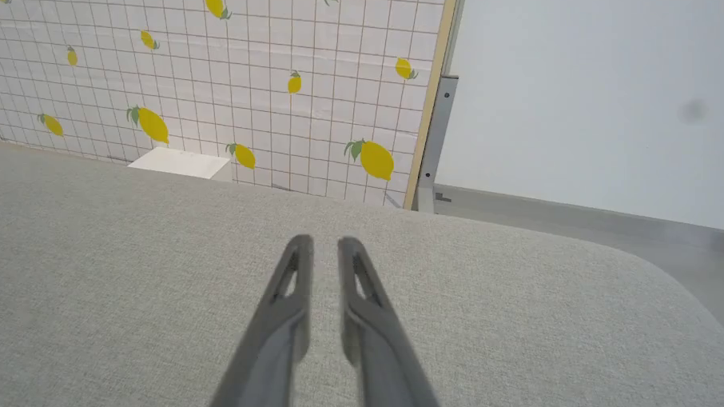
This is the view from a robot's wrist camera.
Give an estimate of the distance between the surface at (143, 389) and the surface at (198, 354). In centimeters, please. Tell me briefly. I'd say 3.8 cm.
From this vantage point, how far off is the surface at (453, 183) in centimeters? Tell me briefly. It's roughly 114.1 cm from the lens.
Hey, which is nearer the camera, the surface at (311, 155) or the surface at (198, 354)? Tell me briefly. Should be the surface at (198, 354).
How far away does the surface at (96, 272) sit from the point where this was shot in centimeters? Tell me briefly. Maybe 29.3 cm.
The surface at (387, 141) is how far from the camera in centimeters? Tell me briefly. 90.2 cm.
Kindly provide the distance between the surface at (6, 393) and the surface at (96, 272). In centimeters, please. Tell me briefly. roughly 10.6 cm
